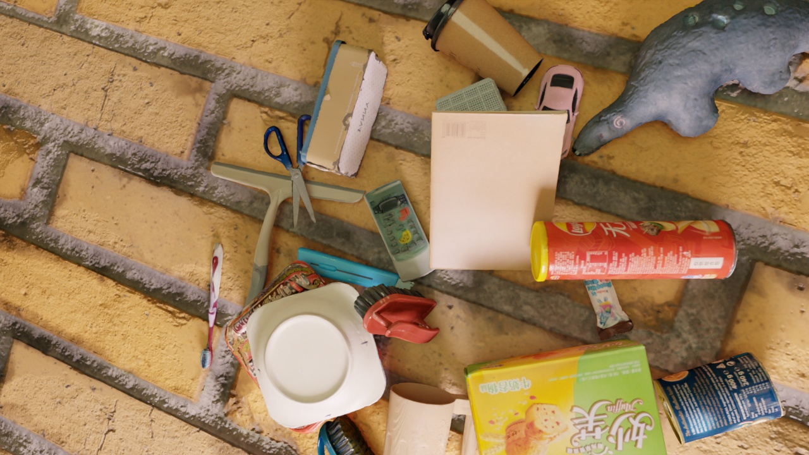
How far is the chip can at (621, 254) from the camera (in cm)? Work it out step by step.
Edges: (530, 251), (736, 250)
True size across the view ≈ 23.8 cm
Size in pixels = √((736 − 530)² + (251 − 250)²) = 206 px
Focal length ≈ 580 px
Depth = focal length × true size / size in pixels = 580 × 23.8 / 206 = 67.0 cm
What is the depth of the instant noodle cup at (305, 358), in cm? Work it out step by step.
Edges: (287, 266), (372, 405)
True size across the view ≈ 22.0 cm
Size in pixels = √((372 − 287)² + (405 − 266)²) = 163 px
Depth = focal length × true size / size in pixels = 580 × 22.0 / 163 = 78.3 cm
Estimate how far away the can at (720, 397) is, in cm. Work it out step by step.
Edges: (666, 414), (772, 382)
True size across the view ≈ 12.5 cm
Size in pixels = √((772 − 666)² + (414 − 382)²) = 111 px
Depth = focal length × true size / size in pixels = 580 × 12.5 / 111 = 65.3 cm
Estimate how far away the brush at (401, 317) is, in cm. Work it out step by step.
Edges: (356, 311), (438, 328)
True size across the view ≈ 10.3 cm
Size in pixels = √((438 − 356)² + (328 − 311)²) = 84 px
Depth = focal length × true size / size in pixels = 580 × 10.3 / 84 = 71.1 cm
